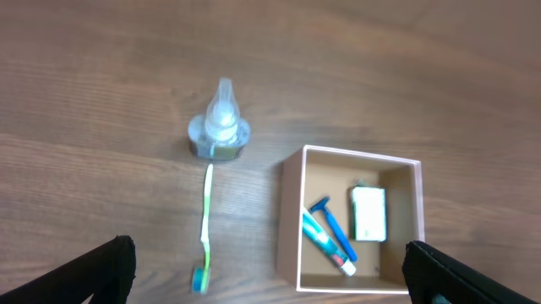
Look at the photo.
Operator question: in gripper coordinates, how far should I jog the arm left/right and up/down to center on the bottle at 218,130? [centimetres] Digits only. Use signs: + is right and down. -6.3, 4.8
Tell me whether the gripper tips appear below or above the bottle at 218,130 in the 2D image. below
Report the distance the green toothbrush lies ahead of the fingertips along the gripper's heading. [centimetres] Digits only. 20.8
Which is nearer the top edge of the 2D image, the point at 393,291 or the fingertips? the fingertips
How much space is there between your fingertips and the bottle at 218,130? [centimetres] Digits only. 24.9
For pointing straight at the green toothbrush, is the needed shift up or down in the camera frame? down
